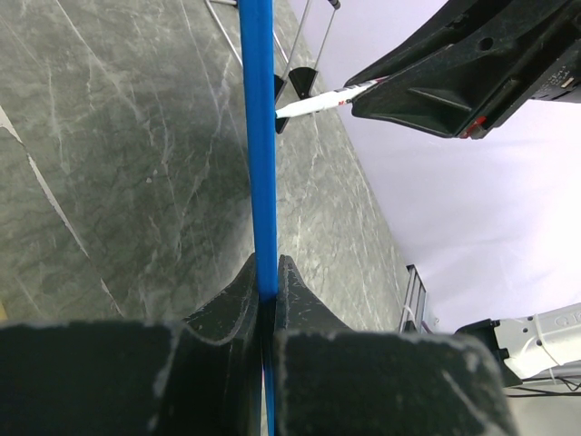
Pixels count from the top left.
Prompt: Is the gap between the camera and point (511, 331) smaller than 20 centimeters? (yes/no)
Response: No.

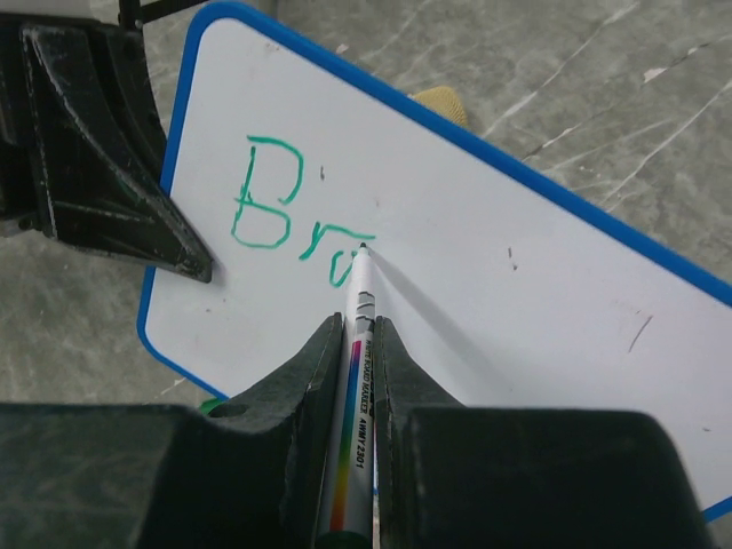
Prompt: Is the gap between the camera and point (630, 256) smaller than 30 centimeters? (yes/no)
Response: Yes.

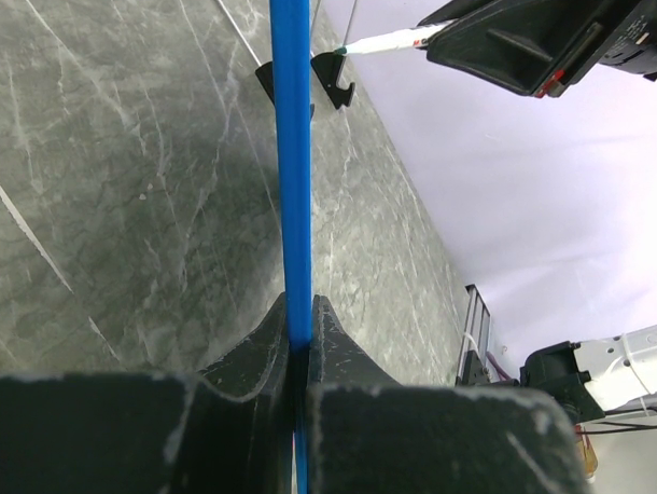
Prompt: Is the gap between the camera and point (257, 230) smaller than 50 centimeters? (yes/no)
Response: Yes.

